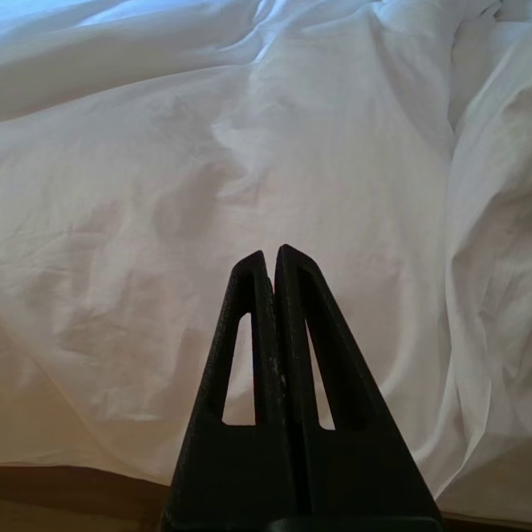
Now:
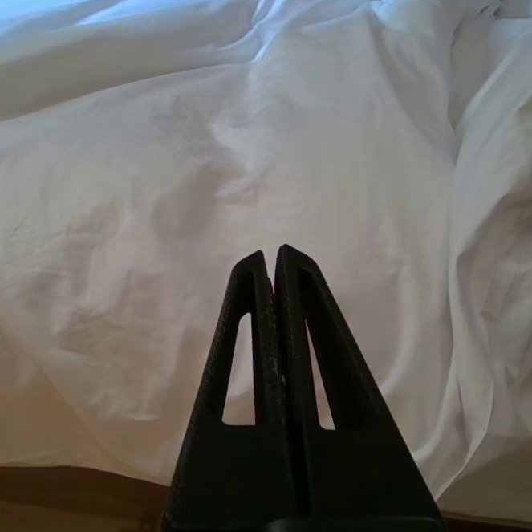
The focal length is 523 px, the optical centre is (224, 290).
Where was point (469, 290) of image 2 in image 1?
[468, 291]
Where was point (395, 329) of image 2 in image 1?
[395, 329]
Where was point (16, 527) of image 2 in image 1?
[16, 527]
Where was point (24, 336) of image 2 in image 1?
[25, 336]
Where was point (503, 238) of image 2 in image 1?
[503, 239]
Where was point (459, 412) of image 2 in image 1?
[457, 412]
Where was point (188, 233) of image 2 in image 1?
[189, 233]
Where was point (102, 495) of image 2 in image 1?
[102, 495]
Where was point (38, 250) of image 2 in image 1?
[40, 250]
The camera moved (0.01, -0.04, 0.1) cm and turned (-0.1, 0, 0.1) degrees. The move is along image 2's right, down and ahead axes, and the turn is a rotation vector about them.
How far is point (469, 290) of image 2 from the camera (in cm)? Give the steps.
Same point in image 1: (468, 291)
Lens distortion: small
Without the rotation = (468, 291) rotated by (0.1, 0, -0.1) degrees = (468, 290)
Parallax in x = 468 - 469 = -1 px, too small to triangulate
Depth by eye: about 30.9 cm
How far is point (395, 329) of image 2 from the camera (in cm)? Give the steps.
Same point in image 1: (395, 329)
Lens distortion: small
Without the rotation = (395, 329) rotated by (0.1, 0, -0.1) degrees = (395, 328)
Parallax in y = 328 - 329 = -1 px, too small to triangulate
Depth by eye: about 32.5 cm
